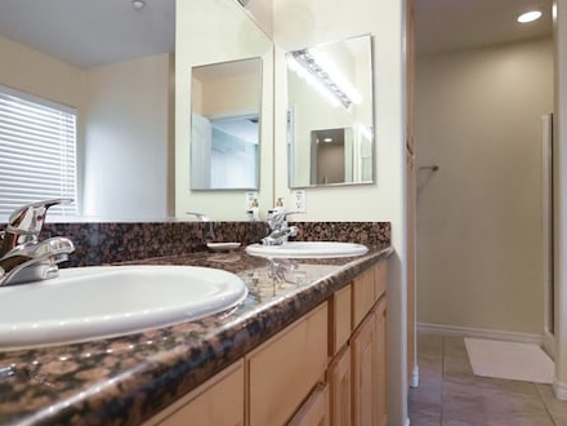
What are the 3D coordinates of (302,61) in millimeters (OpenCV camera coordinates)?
(90, -765, 1858)

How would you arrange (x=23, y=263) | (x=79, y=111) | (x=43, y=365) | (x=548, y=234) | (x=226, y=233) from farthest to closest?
(x=548, y=234), (x=226, y=233), (x=79, y=111), (x=23, y=263), (x=43, y=365)

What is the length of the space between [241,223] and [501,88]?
8.39ft

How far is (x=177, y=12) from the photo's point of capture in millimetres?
1190

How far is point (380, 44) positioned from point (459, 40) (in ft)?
5.43

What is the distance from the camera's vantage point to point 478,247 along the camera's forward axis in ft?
9.88

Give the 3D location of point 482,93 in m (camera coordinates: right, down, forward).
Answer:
(1.58, -0.95, 3.00)

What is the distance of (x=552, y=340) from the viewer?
259cm

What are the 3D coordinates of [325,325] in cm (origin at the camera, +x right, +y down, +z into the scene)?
(9, 24, 77)

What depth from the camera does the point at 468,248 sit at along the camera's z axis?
3.04 meters

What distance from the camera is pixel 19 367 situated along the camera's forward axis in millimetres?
272

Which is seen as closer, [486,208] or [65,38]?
[65,38]

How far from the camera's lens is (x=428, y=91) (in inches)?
123

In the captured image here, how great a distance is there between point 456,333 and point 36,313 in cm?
318

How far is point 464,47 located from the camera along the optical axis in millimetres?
3023

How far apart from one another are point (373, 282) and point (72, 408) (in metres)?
1.12

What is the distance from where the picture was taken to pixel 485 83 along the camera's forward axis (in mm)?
2994

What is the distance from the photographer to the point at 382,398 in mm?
1417

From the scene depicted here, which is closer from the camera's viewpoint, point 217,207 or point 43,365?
point 43,365

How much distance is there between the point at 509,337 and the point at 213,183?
2718mm

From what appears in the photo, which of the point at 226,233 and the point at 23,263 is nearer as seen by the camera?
the point at 23,263

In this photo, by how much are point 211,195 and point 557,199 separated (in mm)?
1950

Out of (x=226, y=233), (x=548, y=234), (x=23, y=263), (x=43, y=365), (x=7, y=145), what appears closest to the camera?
(x=43, y=365)
